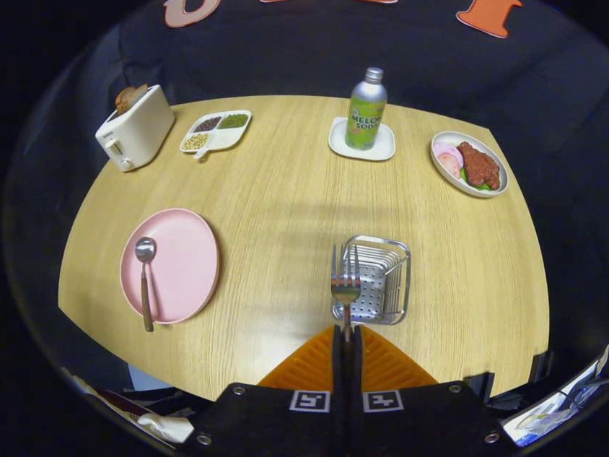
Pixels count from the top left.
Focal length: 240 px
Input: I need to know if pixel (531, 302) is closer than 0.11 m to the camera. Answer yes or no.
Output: no
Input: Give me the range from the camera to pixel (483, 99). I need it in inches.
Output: Somewhere near 17.5 in.
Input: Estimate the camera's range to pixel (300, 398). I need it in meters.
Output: It's 0.062 m away.
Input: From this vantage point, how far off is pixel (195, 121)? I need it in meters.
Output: It's 0.528 m away.
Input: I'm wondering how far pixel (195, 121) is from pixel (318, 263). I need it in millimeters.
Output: Estimated: 538 mm.
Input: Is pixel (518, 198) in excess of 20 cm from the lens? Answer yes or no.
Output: yes
